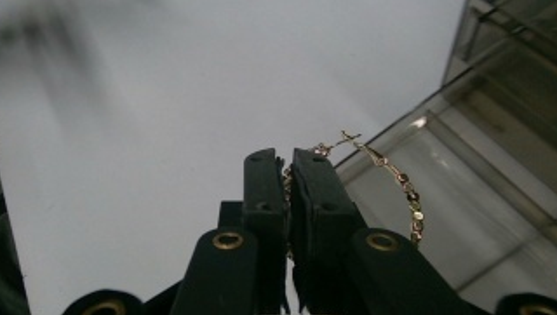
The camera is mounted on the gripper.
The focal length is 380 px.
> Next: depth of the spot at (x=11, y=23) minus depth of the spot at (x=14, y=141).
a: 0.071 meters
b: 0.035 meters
a
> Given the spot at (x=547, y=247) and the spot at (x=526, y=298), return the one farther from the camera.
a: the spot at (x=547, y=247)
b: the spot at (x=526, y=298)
a
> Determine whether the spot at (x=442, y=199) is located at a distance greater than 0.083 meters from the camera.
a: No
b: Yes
b
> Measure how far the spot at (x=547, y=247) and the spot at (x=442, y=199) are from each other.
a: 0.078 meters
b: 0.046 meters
b
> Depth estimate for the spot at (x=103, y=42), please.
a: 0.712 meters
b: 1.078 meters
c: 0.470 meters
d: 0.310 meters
d
